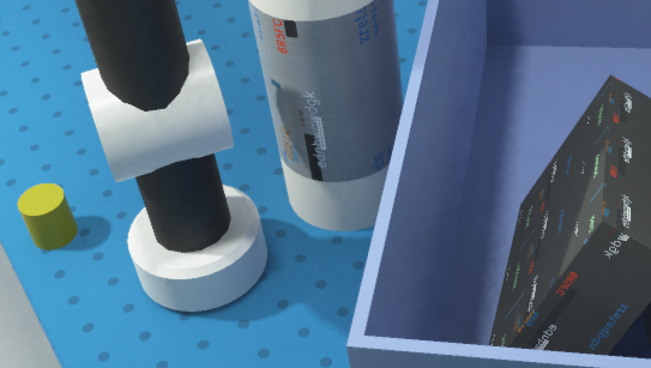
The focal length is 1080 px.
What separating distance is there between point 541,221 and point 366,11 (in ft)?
0.445

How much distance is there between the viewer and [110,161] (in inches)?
20.65

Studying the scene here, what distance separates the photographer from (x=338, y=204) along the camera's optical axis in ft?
2.037

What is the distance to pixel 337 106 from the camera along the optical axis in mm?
571

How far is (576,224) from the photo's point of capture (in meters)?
0.437

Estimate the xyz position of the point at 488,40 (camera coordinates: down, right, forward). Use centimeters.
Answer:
(-9.9, 11.3, 74.3)

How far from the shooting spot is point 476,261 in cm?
60.1

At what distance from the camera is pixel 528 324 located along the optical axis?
1.401 ft

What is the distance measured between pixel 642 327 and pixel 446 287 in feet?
0.341

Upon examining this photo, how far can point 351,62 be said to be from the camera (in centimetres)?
55.5

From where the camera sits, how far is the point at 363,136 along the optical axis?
1.933 ft

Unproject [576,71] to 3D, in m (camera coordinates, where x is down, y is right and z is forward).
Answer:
(-0.075, 0.166, 0.713)
